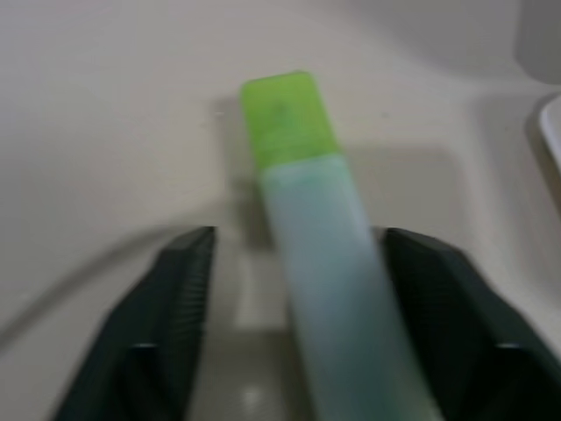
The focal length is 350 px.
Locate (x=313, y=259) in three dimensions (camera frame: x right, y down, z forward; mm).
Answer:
(9, 12, 86)

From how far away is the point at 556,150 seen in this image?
4.33 inches

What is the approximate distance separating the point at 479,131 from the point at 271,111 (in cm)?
7.4

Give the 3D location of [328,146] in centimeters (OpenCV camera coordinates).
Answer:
(1.4, -1.8, 9.8)

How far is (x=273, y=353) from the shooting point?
9.1 cm

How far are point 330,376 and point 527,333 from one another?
0.130ft

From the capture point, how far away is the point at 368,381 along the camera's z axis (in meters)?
0.07

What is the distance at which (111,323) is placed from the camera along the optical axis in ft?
0.21

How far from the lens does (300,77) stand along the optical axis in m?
0.11

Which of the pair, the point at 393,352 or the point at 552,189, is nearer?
the point at 393,352

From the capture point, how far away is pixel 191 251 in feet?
0.26

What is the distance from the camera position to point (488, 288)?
67mm

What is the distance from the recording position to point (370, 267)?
0.09 m

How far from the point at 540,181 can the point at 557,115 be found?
24 mm

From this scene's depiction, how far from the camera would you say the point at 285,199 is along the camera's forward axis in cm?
9.3

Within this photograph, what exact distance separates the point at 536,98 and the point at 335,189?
9.0cm

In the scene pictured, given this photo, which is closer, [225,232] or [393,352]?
[393,352]

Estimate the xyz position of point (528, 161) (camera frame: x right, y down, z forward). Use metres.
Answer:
(0.083, -0.017, 0.114)
